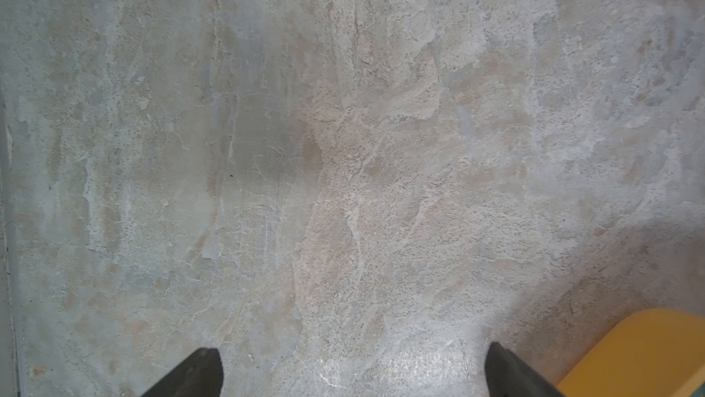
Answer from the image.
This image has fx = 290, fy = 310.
- Tell me whether the shallow yellow plastic storage box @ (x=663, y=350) is left or right of the end effector.
(1) right
(2) left
- 1
- Looking at this photo, what's the depth of the shallow yellow plastic storage box?
(1) 15.9 centimetres
(2) 30.4 centimetres
- 1
